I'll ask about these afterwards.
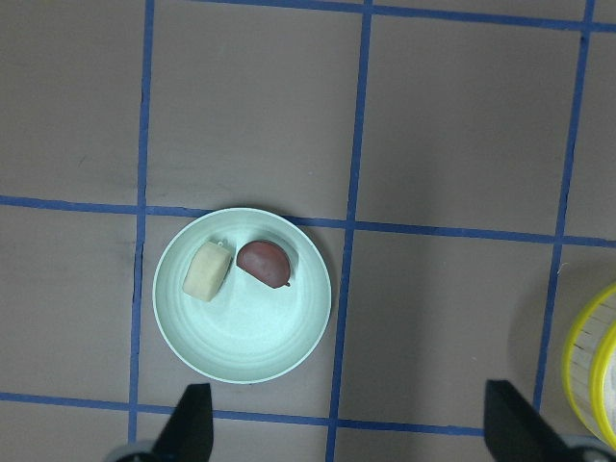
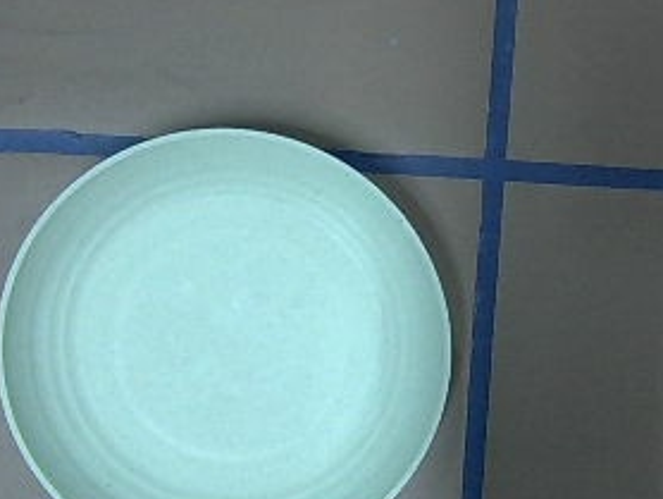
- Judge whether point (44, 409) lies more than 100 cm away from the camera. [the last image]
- Nope.
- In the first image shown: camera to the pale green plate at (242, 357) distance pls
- 52.5 cm.
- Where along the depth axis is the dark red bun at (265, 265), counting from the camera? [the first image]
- 47.9 cm.
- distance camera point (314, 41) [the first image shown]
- 49.8 cm.
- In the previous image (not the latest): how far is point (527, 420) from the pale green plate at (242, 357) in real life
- 44.0 cm.
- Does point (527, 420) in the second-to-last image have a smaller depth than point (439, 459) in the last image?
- Yep.
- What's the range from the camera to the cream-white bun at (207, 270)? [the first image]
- 48.0 cm.
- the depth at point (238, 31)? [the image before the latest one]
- 49.7 cm.
